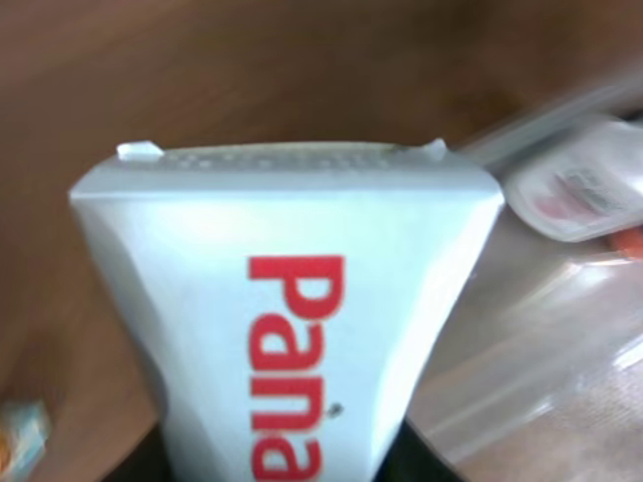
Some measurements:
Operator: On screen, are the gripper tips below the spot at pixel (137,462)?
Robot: no
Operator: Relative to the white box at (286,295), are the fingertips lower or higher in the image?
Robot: lower
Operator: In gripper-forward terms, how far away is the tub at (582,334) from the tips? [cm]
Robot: 18.6 cm
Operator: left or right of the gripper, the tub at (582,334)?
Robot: right
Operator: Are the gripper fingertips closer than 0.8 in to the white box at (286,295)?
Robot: no
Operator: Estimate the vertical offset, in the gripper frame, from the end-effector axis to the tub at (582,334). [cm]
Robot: 12.9 cm down
